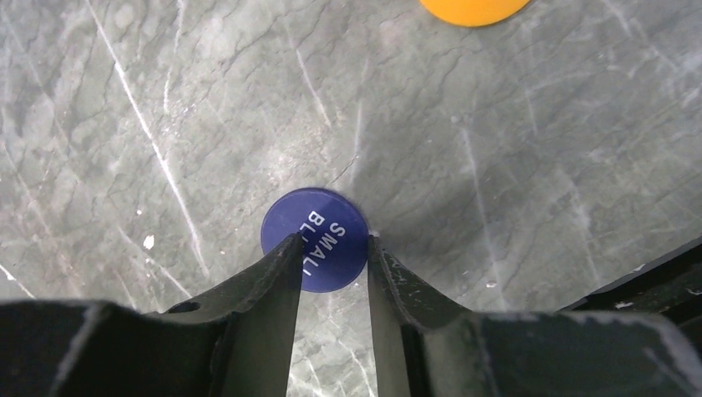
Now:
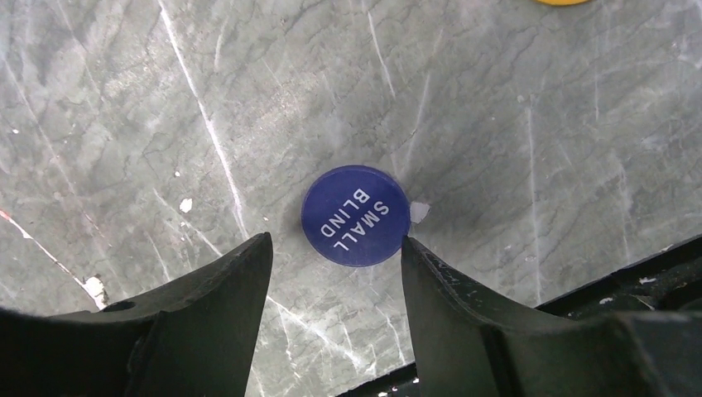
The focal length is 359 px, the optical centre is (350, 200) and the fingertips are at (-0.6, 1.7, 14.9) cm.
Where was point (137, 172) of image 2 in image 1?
[104, 212]
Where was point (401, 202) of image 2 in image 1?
[356, 222]
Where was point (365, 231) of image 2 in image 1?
[325, 255]
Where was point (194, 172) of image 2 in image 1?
[154, 209]
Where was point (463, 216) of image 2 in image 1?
[414, 242]
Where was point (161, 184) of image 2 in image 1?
[126, 223]
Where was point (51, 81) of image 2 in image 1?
[27, 133]
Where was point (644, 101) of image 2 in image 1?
[582, 113]
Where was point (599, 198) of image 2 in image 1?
[554, 217]
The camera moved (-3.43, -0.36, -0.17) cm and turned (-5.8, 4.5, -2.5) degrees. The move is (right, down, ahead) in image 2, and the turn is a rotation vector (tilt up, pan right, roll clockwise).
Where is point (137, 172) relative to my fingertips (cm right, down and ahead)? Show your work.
Same point in image 1: (104, 212)
Lens distortion: small
Corrected for the turn = (104, 212) rotated by (5.8, -4.5, 2.5) degrees = (60, 163)
Shift in x = 60 - 137 = -77 px
Pixels from centre = 60 - 350 = -290 px
Depth = (focal length · move right - pixels from centre · move ahead) / shift = (359 · (-3.43) - (-290) · (-0.17)) / (-77) = (-1231.37 - 49.3) / (-77) = -1280.67 / (-77) = 16.6 cm
Right of the camera = (x - centre x) · depth / focal length = (137 - 350) · 16.6 / 359 = -9.8 cm
Down from the camera = (y - centre y) · depth / focal length = (172 - 200) · 16.6 / 359 = -1.3 cm
Offset = (right, down, depth) - fingertips = (-9.8, -1.3, 16.6) - (-0.6, 1.7, 14.9) = (-9.2, -3.0, 1.7) cm
Between the fingers? no
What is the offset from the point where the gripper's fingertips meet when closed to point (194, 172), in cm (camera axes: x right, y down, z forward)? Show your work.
Same point in image 1: (154, 209)
Lens distortion: small
Corrected for the turn = (154, 209) rotated by (5.8, -4.5, 2.5) degrees = (115, 162)
Shift in x = 115 - 194 = -79 px
Pixels from centre = 115 - 350 = -235 px
Depth = (focal length · move right - pixels from centre · move ahead) / shift = (359 · (-3.43) - (-235) · (-0.17)) / (-79) = (-1231.37 - 39.95) / (-79) = -1271.32 / (-79) = 16.1 cm
Right of the camera = (x - centre x) · depth / focal length = (194 - 350) · 16.1 / 359 = -7.0 cm
Down from the camera = (y - centre y) · depth / focal length = (172 - 200) · 16.1 / 359 = -1.3 cm
Offset = (right, down, depth) - fingertips = (-7.0, -1.3, 16.1) - (-0.6, 1.7, 14.9) = (-6.4, -3.0, 1.2) cm
Between the fingers? no
